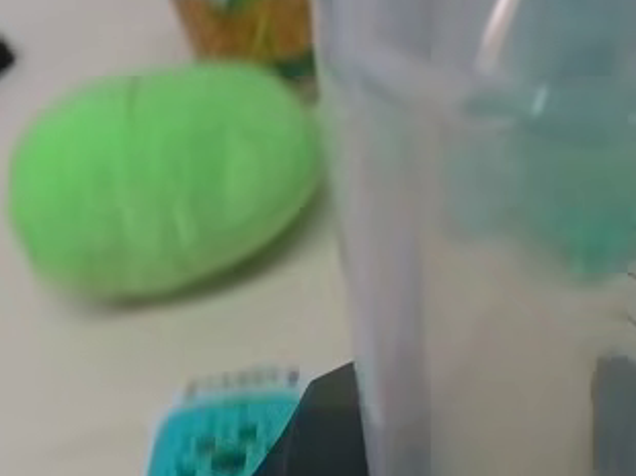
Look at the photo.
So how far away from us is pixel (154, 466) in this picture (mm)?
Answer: 185
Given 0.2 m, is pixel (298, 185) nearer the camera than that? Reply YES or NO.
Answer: NO
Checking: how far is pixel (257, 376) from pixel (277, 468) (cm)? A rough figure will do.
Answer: 13
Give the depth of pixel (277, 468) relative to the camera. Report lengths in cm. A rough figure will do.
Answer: 7
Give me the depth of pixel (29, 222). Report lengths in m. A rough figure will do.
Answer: 0.27
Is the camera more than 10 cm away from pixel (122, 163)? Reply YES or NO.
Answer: YES
